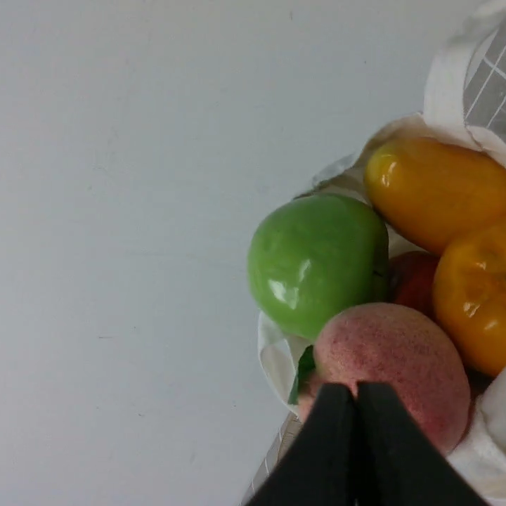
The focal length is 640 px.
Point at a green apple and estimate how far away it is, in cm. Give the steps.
Location: (316, 261)
Edges: (253, 298), (384, 223)
Size in the image = sqrt((384 - 253)^2 + (298 - 223)^2) = 151 px
Actual size: about 8.0 cm
Depth = focal length * actual size / size in the image = 640 * 8.0 / 151 = 33.9 cm
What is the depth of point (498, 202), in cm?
32.6
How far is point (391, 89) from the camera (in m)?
0.58
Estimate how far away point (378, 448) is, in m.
0.09
